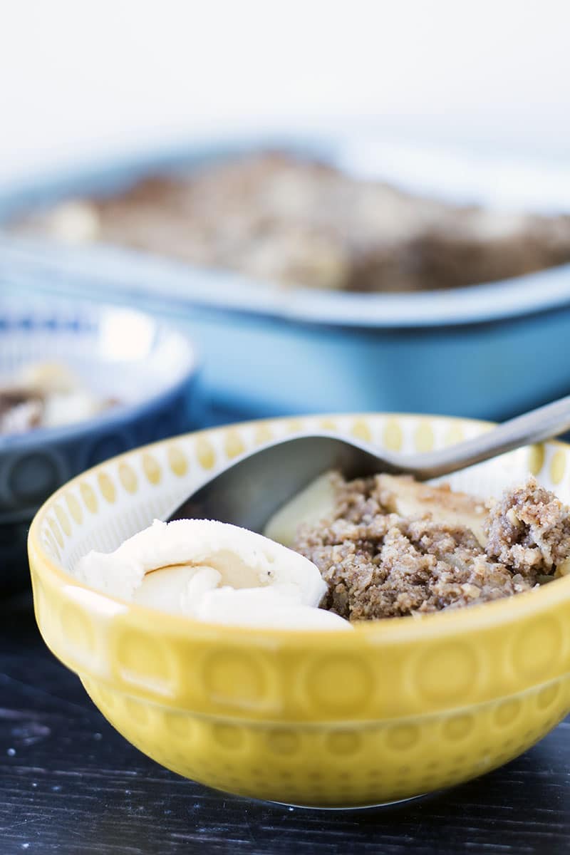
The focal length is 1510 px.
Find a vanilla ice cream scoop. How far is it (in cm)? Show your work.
Location: (213, 576)
Endpoints: (85, 556), (348, 625)
Apparent size = sqrt((348 - 85)^2 + (625 - 556)^2) = 272 px
Physical size: about 6.0 cm
Depth = focal length * physical size / apparent size = 1510 * 6.0 / 272 = 33.3 cm
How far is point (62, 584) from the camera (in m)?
0.308
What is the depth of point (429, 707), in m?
0.289
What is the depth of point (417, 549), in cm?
34.9
